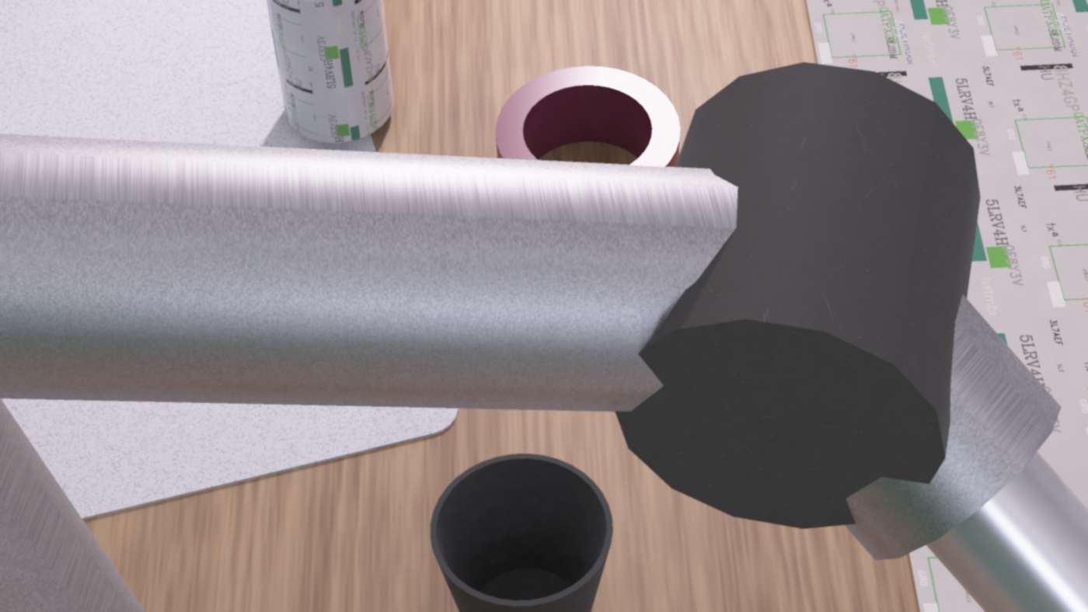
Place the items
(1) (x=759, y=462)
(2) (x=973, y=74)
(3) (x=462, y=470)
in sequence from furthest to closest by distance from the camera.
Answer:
(2) (x=973, y=74)
(3) (x=462, y=470)
(1) (x=759, y=462)

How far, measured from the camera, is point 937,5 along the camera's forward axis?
2.417 metres

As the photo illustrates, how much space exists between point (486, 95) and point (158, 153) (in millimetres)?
754

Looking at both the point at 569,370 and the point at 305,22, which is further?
the point at 305,22

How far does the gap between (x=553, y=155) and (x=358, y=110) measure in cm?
12.2

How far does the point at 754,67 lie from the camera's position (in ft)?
4.166

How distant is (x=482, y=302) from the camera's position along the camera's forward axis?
1.688ft

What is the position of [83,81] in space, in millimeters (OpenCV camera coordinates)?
(-293, -143, 1275)

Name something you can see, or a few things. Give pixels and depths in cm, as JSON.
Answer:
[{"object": "cup", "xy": [522, 536], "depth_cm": 101.2}]

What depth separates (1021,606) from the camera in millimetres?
560

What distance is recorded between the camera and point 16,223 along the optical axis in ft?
1.607

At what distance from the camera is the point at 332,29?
115.5cm

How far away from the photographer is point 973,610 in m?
1.870

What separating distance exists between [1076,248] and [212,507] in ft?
4.395

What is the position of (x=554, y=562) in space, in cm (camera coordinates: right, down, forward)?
(0.5, 13.1, 101.9)

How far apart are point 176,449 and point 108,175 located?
599 mm

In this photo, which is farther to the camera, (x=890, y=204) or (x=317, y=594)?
(x=317, y=594)

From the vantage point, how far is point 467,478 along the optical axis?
97.1cm
